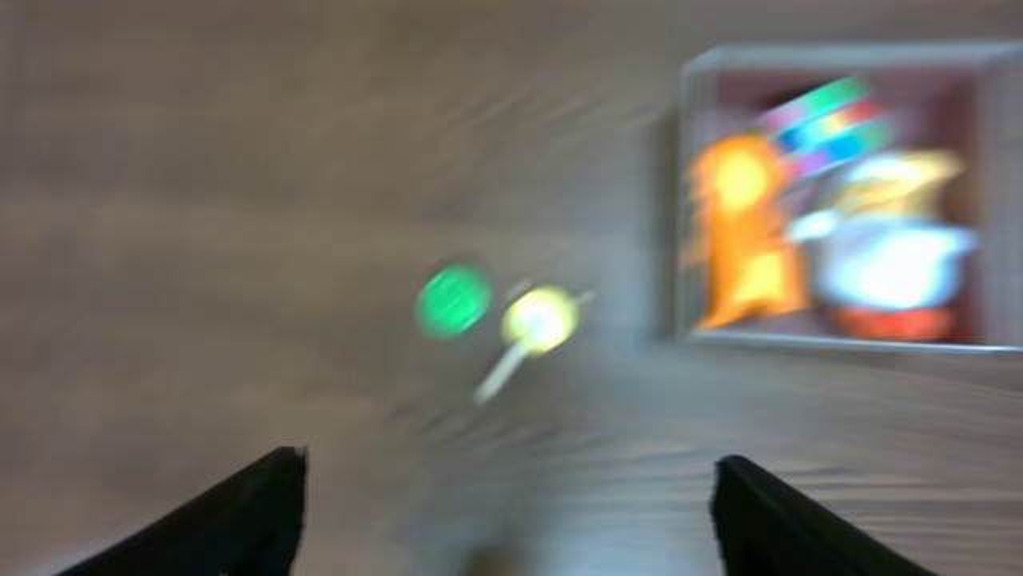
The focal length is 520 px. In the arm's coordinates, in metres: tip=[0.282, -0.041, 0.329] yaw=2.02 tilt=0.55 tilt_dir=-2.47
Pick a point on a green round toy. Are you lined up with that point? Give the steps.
Green round toy: at (453, 304)
Spot straight below the gripper: (566, 361)
Error right in the picture ≈ -0.092 m
Error up in the picture ≈ 0.046 m
Picture right, in the arm's axes = (cos(yaw), sin(yaw)) = (cos(2.02), sin(2.02)) = (-0.434, 0.901)
Picture up, in the arm's axes = (-sin(yaw), cos(yaw)) = (-0.901, -0.434)
Move = error right × picture right + error up × picture up = -0.092 × (-0.434, 0.901) + 0.046 × (-0.901, -0.434) = (-0.002, -0.103) m
Target = tip + move = (0.282, -0.041) + (-0.002, -0.103) = (0.280, -0.144) m
Distance to move = √((-0.002)² + (-0.103)²) = 0.103 m
Lined up (within 0.02 m)? 0.103 ≥ 0.02, so no
